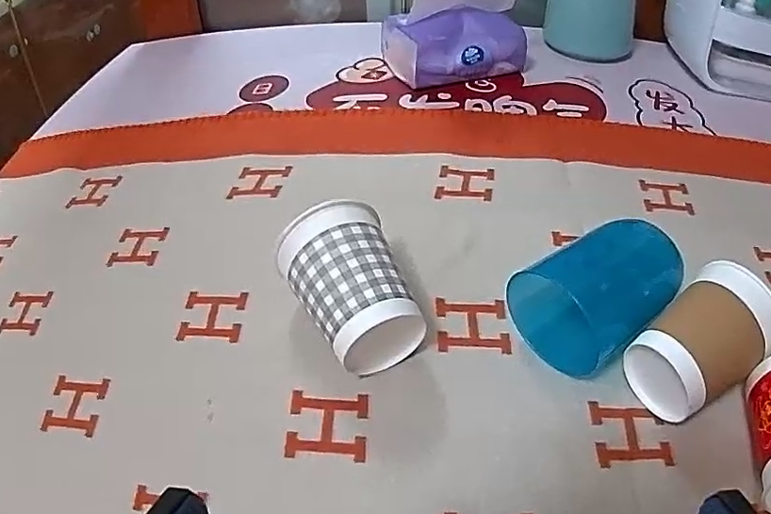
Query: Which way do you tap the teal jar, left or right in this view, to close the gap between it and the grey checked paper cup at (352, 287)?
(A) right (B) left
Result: (B)
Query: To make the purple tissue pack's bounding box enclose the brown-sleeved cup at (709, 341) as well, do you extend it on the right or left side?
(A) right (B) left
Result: (A)
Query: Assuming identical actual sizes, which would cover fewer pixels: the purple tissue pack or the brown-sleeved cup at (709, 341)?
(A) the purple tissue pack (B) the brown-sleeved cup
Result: (A)
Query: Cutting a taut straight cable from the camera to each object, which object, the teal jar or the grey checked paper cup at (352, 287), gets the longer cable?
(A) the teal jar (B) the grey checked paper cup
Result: (A)
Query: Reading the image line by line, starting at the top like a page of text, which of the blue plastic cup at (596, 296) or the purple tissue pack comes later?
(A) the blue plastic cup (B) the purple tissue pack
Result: (A)
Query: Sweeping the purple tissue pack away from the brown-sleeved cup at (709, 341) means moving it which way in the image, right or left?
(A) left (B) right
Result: (A)
